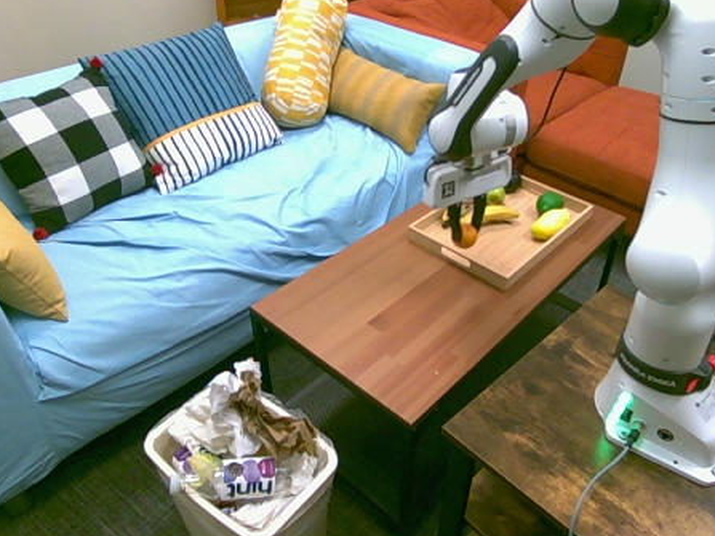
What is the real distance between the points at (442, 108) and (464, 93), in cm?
6.5
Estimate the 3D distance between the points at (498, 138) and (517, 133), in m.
0.040
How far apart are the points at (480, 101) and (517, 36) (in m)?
0.113
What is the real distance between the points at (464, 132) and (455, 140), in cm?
2.3
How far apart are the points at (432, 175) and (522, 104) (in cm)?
21.4
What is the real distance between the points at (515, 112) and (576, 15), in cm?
25.1
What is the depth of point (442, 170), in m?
1.198
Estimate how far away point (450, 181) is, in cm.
122.1
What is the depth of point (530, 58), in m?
0.913
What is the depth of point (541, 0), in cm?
87.7
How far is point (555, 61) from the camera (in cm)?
91.7
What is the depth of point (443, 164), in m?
1.210
